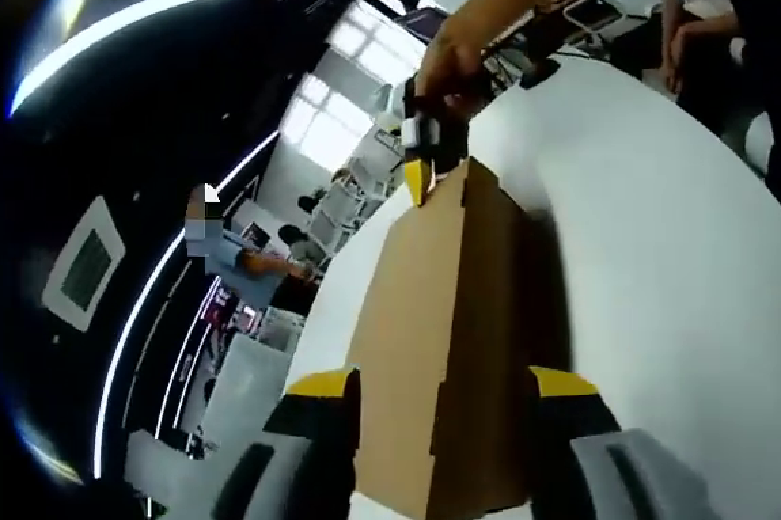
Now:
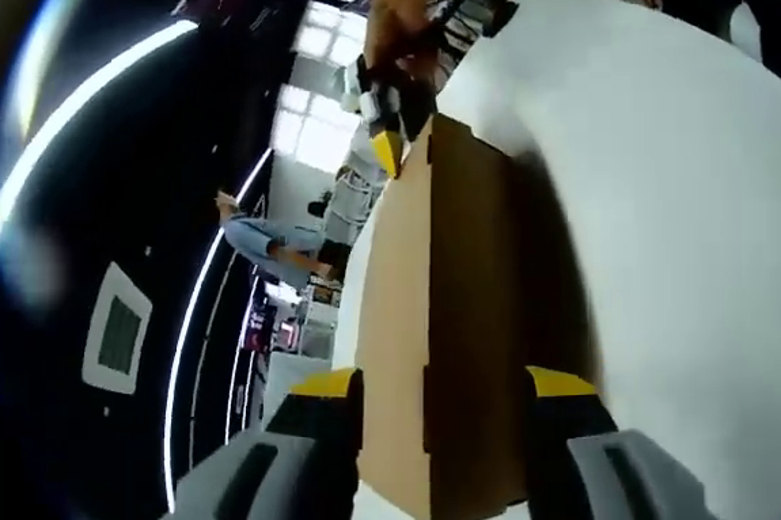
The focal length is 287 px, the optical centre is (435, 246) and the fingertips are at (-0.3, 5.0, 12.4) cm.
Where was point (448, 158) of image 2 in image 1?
[479, 204]
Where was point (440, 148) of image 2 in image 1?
[473, 194]
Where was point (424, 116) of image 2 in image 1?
[457, 154]
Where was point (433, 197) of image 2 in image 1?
[464, 238]
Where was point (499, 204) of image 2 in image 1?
[509, 252]
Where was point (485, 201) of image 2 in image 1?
[499, 248]
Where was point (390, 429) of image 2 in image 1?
[394, 431]
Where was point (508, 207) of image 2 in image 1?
[516, 255]
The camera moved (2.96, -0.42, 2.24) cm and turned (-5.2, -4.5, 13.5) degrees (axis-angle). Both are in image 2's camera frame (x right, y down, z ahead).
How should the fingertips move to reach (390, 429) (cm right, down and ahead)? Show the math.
Match in image 1: (394, 431)
Lens distortion: too large to triangulate
Depth by eye: about 13.9 cm
Right of the camera: about -2.6 cm
Down from the camera: about 10.6 cm
From the fingertips = (right, down, depth) - fingertips = (-2.6, 10.6, 13.9) - (-0.3, 5.0, 12.4) = (-2.3, 5.6, 1.5) cm
Would the fingertips close on that exact spot? no
